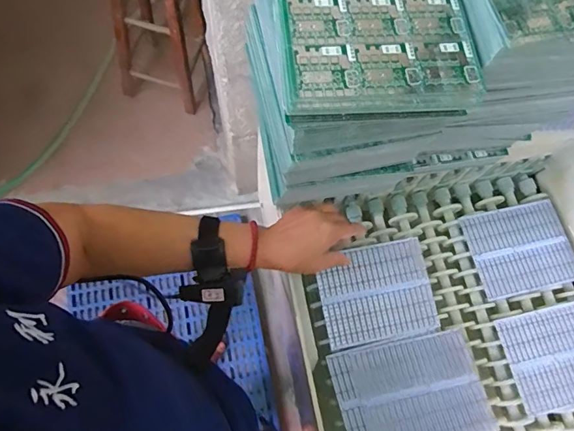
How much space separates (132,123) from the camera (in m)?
1.547

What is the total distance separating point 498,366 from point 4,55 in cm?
211.7

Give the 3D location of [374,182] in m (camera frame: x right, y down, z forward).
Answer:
(0.097, -0.036, 0.457)

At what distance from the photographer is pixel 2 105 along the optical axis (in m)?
1.848

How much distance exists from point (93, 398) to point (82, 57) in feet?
6.788

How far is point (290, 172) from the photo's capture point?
1.299 ft

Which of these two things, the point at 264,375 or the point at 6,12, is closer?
the point at 264,375

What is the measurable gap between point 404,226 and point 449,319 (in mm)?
141

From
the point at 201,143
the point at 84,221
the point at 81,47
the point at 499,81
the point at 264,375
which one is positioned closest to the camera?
the point at 499,81

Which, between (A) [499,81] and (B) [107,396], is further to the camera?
(A) [499,81]

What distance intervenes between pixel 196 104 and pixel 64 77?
782 millimetres

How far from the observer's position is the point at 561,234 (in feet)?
1.929

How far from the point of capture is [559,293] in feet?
1.898

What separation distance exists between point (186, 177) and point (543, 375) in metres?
1.233

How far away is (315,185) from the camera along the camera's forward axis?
439 mm

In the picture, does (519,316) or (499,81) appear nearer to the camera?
(499,81)

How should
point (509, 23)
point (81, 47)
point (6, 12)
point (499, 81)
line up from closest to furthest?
1. point (509, 23)
2. point (499, 81)
3. point (6, 12)
4. point (81, 47)

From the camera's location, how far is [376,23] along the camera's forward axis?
315 millimetres

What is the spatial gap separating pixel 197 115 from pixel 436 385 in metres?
1.311

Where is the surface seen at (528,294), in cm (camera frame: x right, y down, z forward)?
(32.8, 10.8, 56.2)

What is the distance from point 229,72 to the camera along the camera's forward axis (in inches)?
34.25

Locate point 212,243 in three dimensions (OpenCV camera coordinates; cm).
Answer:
(-8.1, 3.1, 45.0)

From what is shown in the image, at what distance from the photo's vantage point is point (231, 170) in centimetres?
148.6
